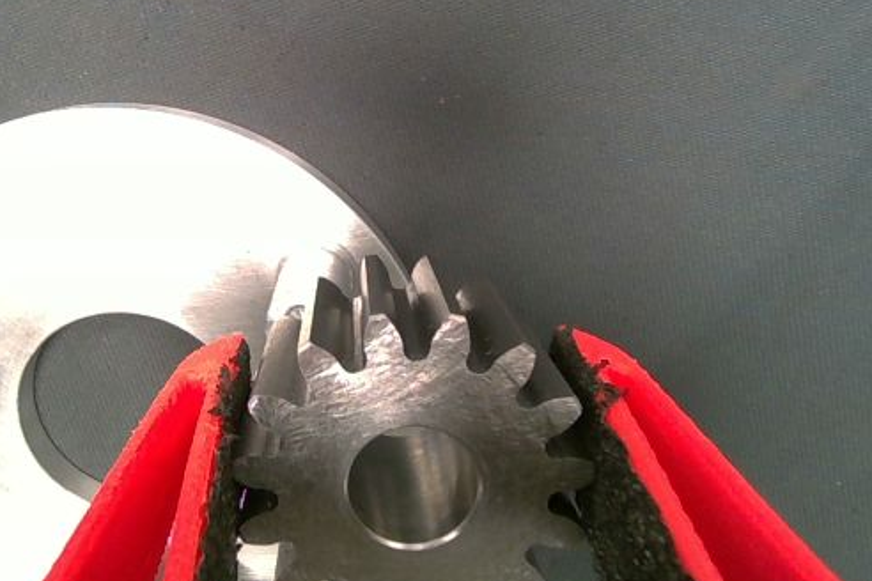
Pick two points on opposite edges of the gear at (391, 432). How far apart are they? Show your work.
True size ≈ 3.6 cm
Edges: (247, 432), (562, 432)
Size in pixels = 562 - 247 = 315 px
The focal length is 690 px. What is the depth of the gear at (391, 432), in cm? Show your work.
Distance = focal length * true size / size in pixels = 690 * 3.6 / 315 = 7.9 cm
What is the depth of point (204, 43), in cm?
14.0
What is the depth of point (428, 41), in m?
0.139
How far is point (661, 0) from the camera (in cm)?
13.5
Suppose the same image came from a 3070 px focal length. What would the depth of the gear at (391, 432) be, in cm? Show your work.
Distance = focal length * true size / size in pixels = 3070 * 3.6 / 315 = 35.1 cm
